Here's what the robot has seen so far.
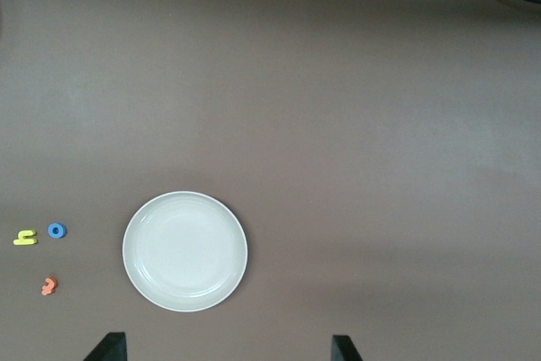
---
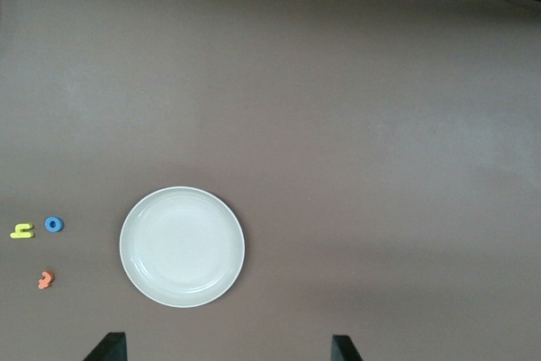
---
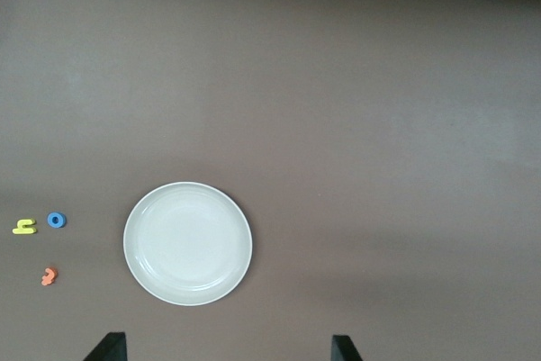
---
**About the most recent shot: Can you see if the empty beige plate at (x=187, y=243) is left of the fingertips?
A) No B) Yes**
B

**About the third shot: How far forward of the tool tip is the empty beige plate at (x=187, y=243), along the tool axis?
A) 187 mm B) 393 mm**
B

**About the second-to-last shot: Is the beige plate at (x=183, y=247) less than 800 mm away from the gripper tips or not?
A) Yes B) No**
A

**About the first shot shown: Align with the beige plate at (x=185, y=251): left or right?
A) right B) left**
B

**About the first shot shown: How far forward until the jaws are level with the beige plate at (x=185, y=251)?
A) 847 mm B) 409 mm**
B

